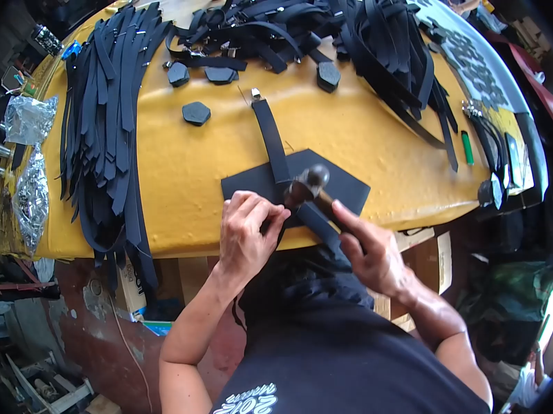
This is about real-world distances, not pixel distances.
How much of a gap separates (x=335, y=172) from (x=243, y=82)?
0.225 meters

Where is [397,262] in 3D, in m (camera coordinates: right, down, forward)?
(0.154, 0.071, 0.234)

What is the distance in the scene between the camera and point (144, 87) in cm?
32.8

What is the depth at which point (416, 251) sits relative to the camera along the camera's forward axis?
96.8 cm

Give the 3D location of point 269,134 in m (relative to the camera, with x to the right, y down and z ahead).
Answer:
(-0.010, -0.110, 0.312)

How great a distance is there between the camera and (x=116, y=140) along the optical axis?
0.297m

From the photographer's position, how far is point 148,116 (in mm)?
324

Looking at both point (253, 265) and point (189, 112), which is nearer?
point (253, 265)

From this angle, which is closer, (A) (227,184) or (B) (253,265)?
(B) (253,265)

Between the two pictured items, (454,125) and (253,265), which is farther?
(454,125)

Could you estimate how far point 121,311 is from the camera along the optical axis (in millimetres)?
1001

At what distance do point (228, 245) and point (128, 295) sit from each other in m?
0.952

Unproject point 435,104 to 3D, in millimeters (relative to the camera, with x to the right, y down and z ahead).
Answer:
(338, -219, 316)

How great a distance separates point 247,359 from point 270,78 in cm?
49.9

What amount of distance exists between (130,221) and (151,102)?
0.758 ft

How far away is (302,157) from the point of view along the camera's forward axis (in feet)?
1.048

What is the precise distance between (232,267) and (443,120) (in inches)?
19.22

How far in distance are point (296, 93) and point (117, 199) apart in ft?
1.137

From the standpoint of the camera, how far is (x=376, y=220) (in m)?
0.314

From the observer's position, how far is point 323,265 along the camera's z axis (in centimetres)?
47.6

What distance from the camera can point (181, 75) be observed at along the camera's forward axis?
307mm
